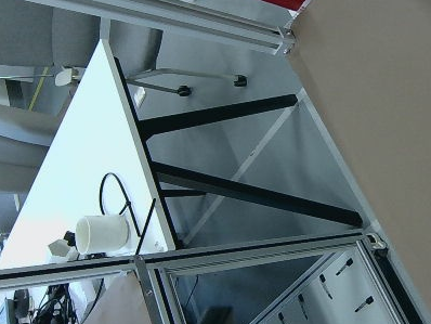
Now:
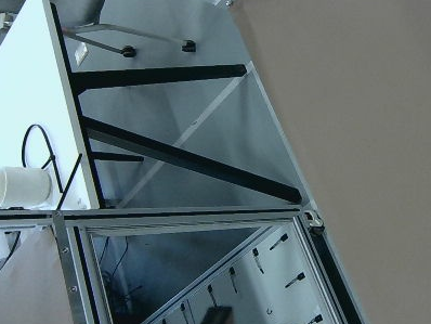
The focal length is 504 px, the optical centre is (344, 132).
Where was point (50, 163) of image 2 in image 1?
[126, 208]
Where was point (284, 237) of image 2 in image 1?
[349, 262]
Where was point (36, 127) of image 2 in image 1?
[111, 175]
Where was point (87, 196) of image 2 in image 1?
[163, 238]
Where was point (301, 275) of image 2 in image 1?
[370, 299]
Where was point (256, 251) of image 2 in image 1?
[322, 278]
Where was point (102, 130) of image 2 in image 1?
[169, 173]
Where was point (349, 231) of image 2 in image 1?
[423, 265]
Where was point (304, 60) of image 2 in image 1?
[363, 99]
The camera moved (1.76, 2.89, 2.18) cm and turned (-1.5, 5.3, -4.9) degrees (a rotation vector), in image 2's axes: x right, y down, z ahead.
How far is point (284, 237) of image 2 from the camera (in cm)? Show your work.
Match in image 1: (349, 262)
Lens distortion: small
Without the rotation = (349, 262) rotated by (1.5, -5.3, 4.9) degrees = (292, 247)
Parallax in y = 247 - 237 = 10 px
Pixels from centre = 247 - 132 = 115 px
Depth = (focal length * move down - pixels from centre * move ahead) / parallax = (504 * 2.89 - 115 * 2.18) / 10 = (1456.56 - 250.7) / 10 = 1205.86 / 10 = 120.6 cm
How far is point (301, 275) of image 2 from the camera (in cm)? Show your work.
Match in image 1: (370, 299)
Lens distortion: small
Without the rotation = (370, 299) rotated by (1.5, -5.3, 4.9) degrees = (310, 284)
Parallax in x = 310 - 301 = 9 px, too small to triangulate
Estimated depth ≈ 117.7 cm
